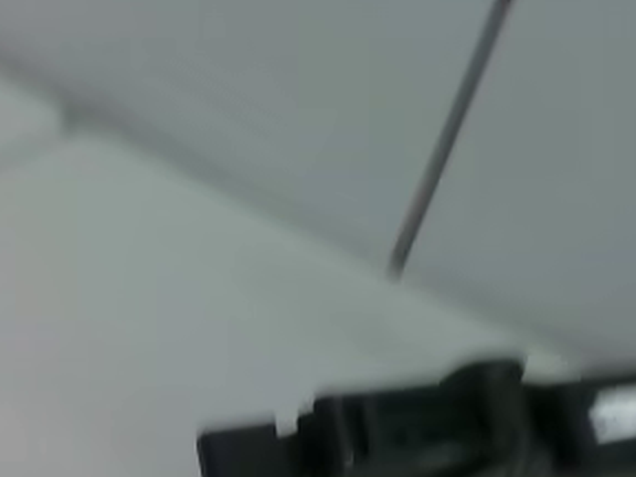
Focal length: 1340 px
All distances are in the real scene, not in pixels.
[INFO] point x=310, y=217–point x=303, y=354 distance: 13.9 cm
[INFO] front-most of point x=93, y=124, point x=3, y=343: Point x=3, y=343
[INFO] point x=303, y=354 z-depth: 60.7 cm
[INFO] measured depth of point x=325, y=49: 71.3 cm
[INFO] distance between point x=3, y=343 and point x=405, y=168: 26.7 cm
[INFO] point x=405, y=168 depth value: 72.3 cm
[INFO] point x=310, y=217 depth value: 73.1 cm
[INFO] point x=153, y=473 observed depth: 49.7 cm
